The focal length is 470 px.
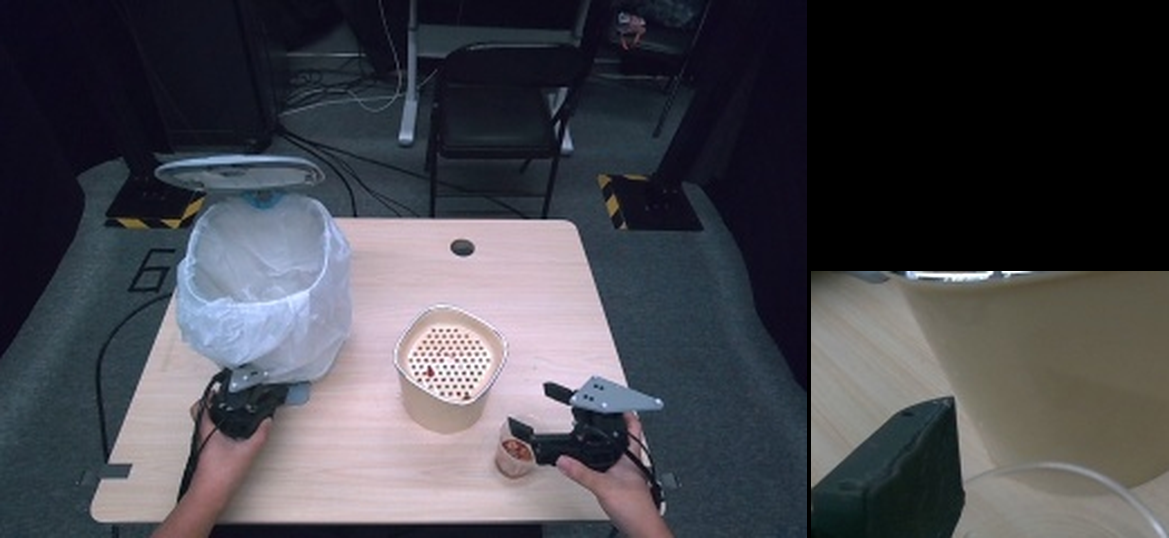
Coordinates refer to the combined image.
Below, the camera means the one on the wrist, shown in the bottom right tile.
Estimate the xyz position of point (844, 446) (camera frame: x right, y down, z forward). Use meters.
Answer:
(-0.078, 0.024, 0.283)

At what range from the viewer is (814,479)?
273 millimetres

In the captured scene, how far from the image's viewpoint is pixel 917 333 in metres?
0.340

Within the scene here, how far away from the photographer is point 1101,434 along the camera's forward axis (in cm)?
18.7

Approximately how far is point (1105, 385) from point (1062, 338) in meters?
0.031

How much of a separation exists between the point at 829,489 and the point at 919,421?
0.071 ft

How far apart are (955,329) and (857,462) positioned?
0.082 m

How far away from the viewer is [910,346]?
0.331 meters

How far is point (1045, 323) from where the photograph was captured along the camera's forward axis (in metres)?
0.141

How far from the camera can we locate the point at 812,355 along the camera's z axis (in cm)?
35.0

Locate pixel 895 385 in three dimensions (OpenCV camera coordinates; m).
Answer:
(-0.056, -0.012, 0.308)

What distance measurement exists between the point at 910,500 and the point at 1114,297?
0.284 feet

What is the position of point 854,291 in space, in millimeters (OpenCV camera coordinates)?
(-103, -90, 397)

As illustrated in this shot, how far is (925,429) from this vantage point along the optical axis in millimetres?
85

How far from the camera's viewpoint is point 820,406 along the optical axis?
31.1cm

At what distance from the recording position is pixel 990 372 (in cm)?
16.7

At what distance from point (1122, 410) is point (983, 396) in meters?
0.054

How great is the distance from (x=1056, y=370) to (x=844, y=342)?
23.0 centimetres
